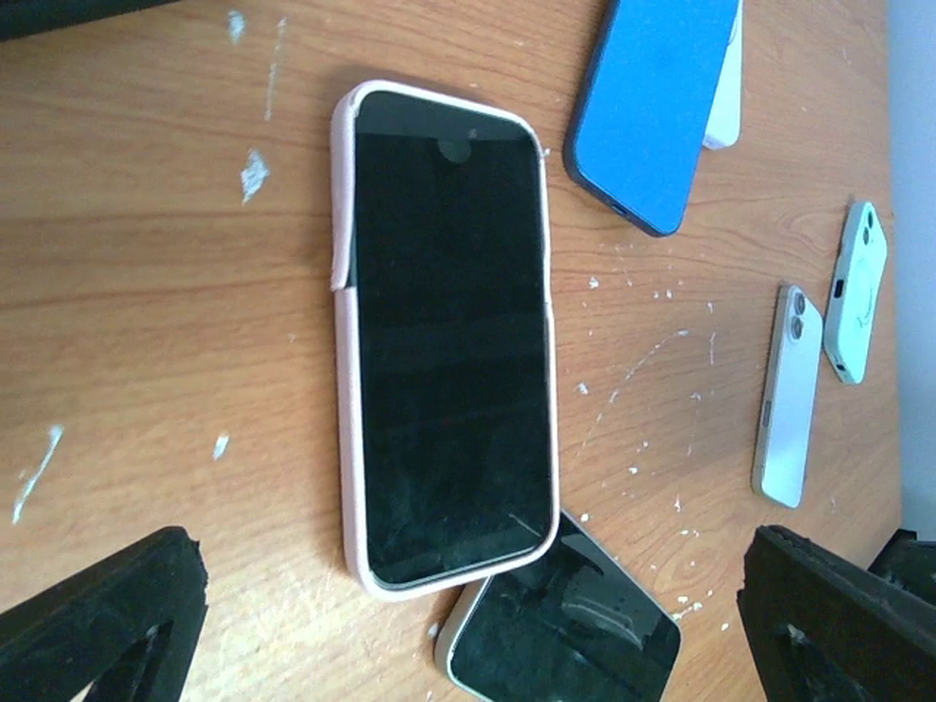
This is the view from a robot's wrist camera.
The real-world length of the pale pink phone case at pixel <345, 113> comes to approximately 0.151 m.
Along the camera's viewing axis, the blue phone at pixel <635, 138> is 0.247 m out.
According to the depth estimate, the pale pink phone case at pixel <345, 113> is 0.158 m from the camera.
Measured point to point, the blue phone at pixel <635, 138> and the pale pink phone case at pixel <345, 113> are 0.142 m apart.
